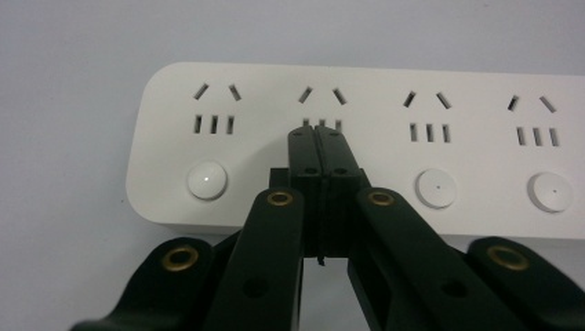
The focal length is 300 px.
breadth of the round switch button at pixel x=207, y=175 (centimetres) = 1.4
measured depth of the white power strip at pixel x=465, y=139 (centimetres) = 11.6
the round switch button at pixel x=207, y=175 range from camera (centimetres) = 11.1
